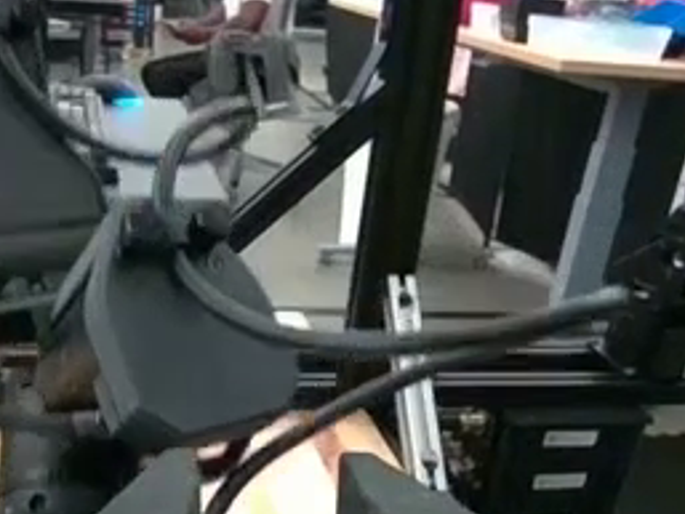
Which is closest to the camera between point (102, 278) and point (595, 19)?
Point (102, 278)

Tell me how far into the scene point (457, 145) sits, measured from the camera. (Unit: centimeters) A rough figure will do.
Roughly 407 centimeters

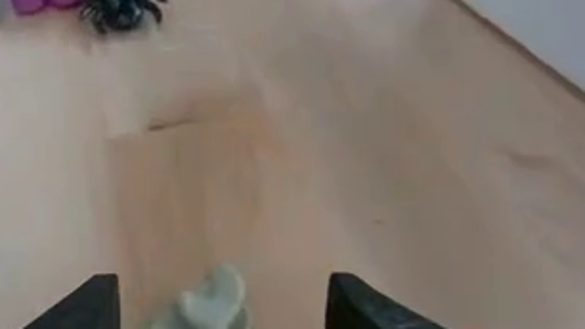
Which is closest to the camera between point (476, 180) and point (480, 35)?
Point (476, 180)

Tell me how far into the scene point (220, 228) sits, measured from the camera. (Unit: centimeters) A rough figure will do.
Roughly 14 centimeters

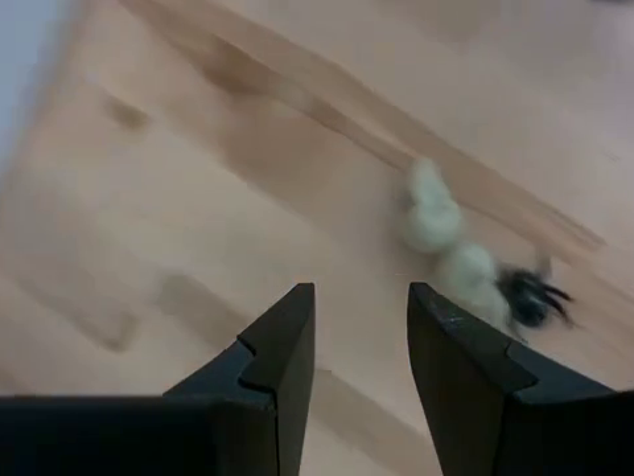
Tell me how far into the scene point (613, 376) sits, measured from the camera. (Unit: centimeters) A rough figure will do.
Roughly 16 centimeters

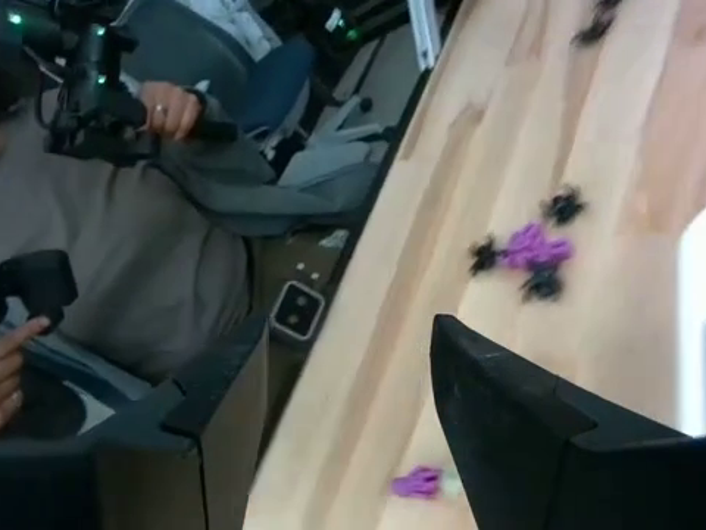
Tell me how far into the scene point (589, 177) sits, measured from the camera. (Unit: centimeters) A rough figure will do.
Roughly 33 centimeters

